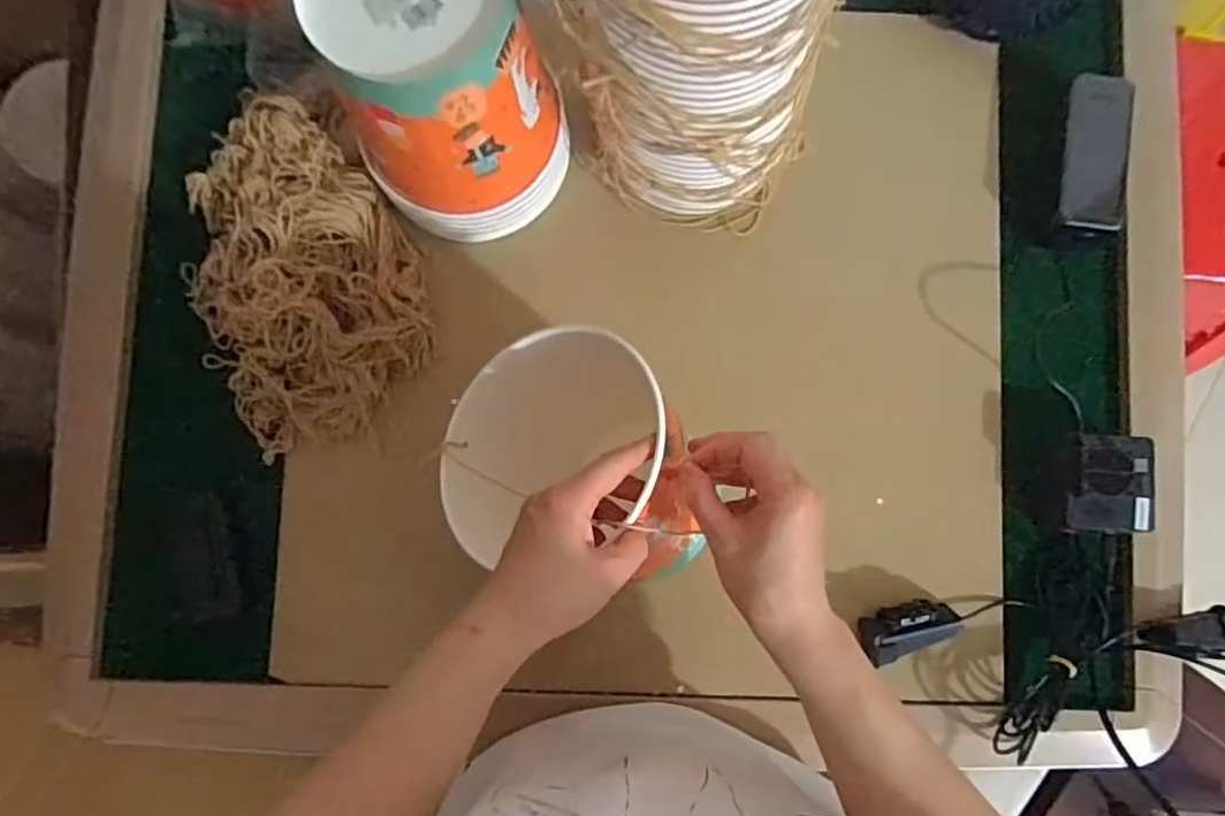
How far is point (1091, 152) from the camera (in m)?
0.60
